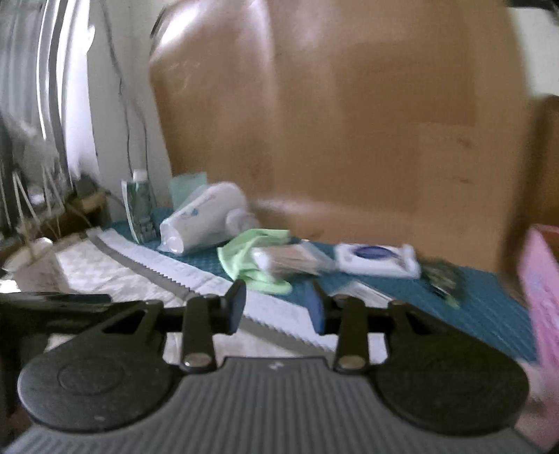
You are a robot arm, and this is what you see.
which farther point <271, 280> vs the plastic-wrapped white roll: The plastic-wrapped white roll
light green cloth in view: Yes
